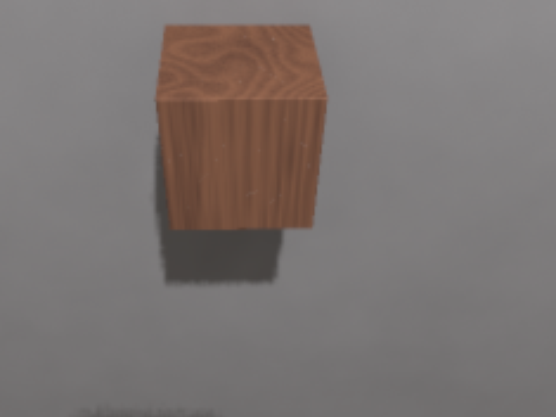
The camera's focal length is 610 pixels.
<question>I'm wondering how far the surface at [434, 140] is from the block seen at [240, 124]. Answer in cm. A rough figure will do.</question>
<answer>9</answer>
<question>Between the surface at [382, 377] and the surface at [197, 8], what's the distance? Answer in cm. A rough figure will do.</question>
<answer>22</answer>
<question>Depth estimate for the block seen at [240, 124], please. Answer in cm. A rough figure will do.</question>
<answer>17</answer>
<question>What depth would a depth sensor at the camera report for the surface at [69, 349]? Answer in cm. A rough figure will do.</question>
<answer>29</answer>
